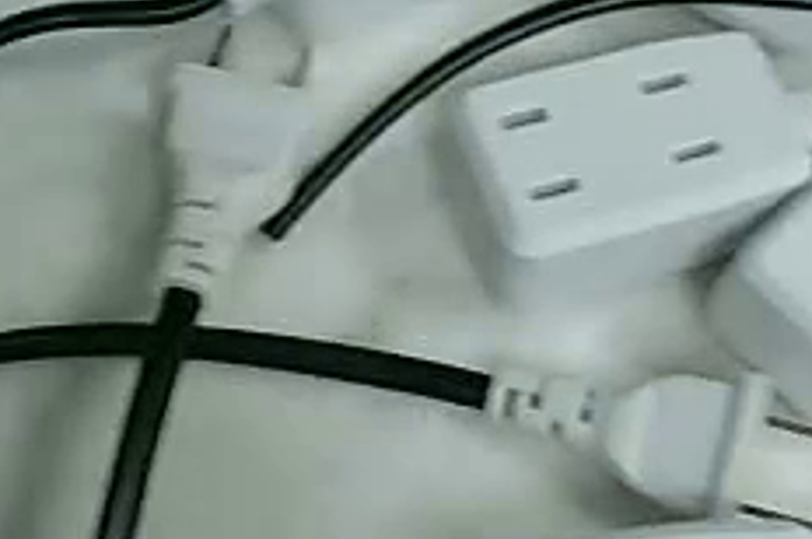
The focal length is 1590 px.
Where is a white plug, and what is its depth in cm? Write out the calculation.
Location: (617, 166)
Opposite edges: (618, 55), (672, 272)
Apparent size = √((672 - 618)² + (272 - 55)²) = 224 px
Actual size ≈ 3.3 cm
Depth = focal length · actual size / apparent size = 1590 · 3.3 / 224 = 23.4 cm
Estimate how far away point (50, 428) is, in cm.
23.0
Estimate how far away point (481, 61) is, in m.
0.256
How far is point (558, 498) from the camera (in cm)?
23.2
